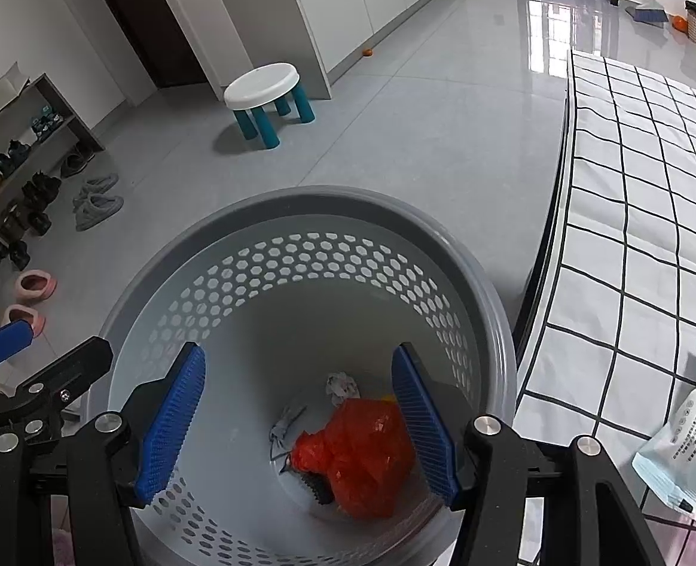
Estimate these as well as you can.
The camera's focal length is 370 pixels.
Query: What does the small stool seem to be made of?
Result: Plastic
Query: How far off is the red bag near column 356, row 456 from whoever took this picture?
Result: 309 mm
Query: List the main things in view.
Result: A gray bin, a red bag, a white and teal stool, shoes and slippers, a shelf, a checked cloth, a white and pale blue packet, and a gripper are in view.
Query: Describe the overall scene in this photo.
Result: A gripper with two blue-padded fingers is held over a large round container with a few discarded items at the bottom. Around it is a room with a shiny gray tiled floor, a small stool, and footwear near a shelf. To the right is a surface covered with a white cloth with a black grid pattern.
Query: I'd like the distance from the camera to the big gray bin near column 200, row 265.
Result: 270 mm
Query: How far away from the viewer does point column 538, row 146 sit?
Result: 904 mm
